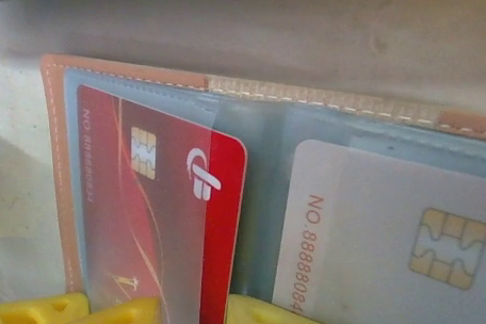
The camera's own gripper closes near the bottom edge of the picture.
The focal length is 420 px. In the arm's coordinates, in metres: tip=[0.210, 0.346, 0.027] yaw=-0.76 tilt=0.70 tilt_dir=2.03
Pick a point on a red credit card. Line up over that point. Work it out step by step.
Red credit card: at (158, 210)
Going straight down, the gripper lands at: (208, 305)
Error right in the image ≈ -0.016 m
Error up in the image ≈ 0.019 m
Image right, in the arm's axes = (cos(yaw), sin(yaw)) = (cos(-0.76), sin(-0.76)) = (0.725, -0.689)
Image up, in the arm's axes = (-sin(yaw), cos(yaw)) = (0.689, 0.725)
Move = error right * image right + error up * image up = -0.016 * (0.725, -0.689) + 0.019 * (0.689, 0.725) = (0.001, 0.025) m
Goal = tip + move = (0.210, 0.346) + (0.001, 0.025) = (0.211, 0.371) m
Length of the move = sqrt(0.001^2 + 0.025^2) = 0.025 m
Lined up to begin with (within 0.02 m)? 0.025 >= 0.02, so no
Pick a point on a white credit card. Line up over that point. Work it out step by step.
White credit card: at (382, 253)
Going straight down, the gripper lands at: (208, 305)
Error right in the image ≈ 0.035 m
Error up in the image ≈ 0.022 m
Image right, in the arm's axes = (cos(yaw), sin(yaw)) = (cos(-0.76), sin(-0.76)) = (0.725, -0.689)
Image up, in the arm's axes = (-sin(yaw), cos(yaw)) = (0.689, 0.725)
Move = error right * image right + error up * image up = 0.035 * (0.725, -0.689) + 0.022 * (0.689, 0.725) = (0.041, -0.008) m
Goal = tip + move = (0.210, 0.346) + (0.041, -0.008) = (0.251, 0.338) m
Length of the move = sqrt(0.041^2 + (-0.008)^2) = 0.042 m
Lined up to begin with (within 0.02 m)? 0.042 >= 0.02, so no
